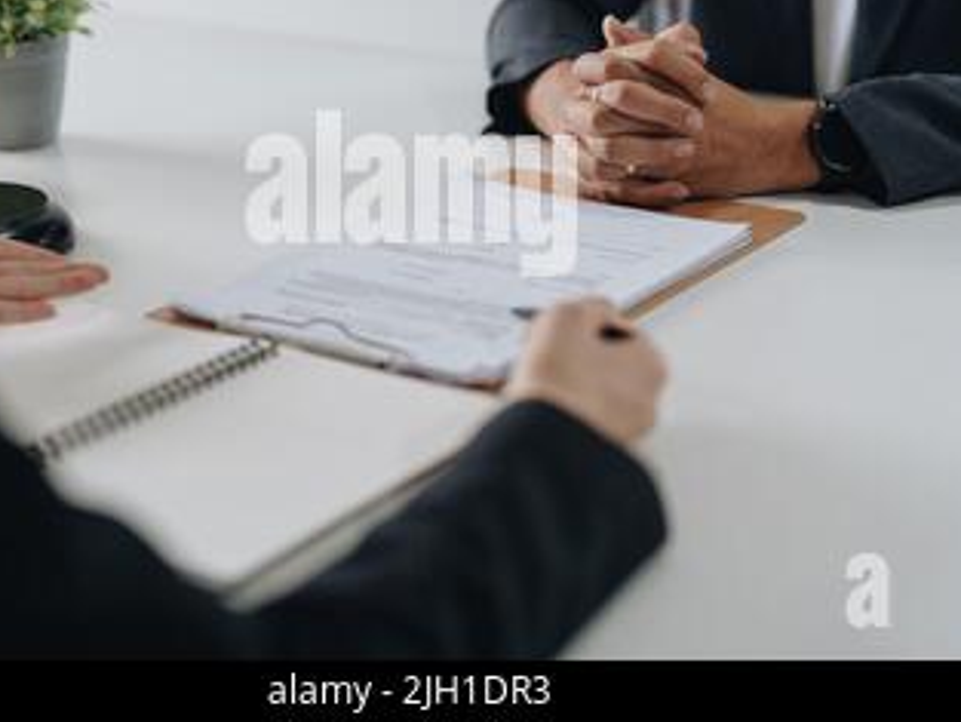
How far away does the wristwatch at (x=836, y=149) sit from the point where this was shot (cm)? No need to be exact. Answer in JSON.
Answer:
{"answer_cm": 144}
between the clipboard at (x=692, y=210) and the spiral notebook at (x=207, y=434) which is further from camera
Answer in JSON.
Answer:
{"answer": "clipboard"}
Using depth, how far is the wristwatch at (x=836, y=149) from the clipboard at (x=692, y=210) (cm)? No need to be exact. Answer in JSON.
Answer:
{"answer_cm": 10}
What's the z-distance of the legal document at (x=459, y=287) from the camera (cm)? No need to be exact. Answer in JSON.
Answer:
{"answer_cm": 125}
